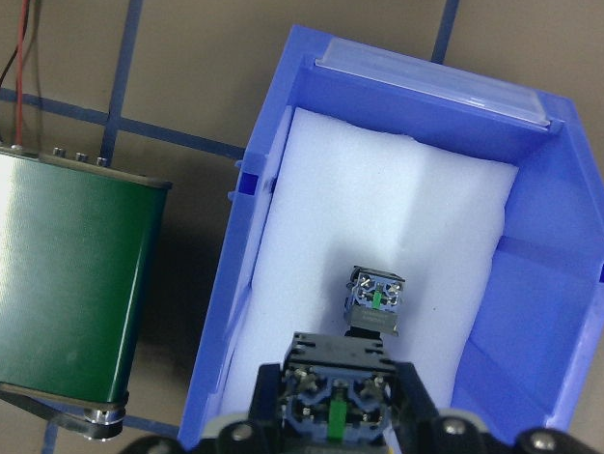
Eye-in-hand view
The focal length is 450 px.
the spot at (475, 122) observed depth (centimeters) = 30.2
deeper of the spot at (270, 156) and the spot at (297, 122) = spot at (297, 122)
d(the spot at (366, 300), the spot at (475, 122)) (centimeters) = 14.2
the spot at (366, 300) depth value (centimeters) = 31.1
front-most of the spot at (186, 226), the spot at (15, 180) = spot at (15, 180)
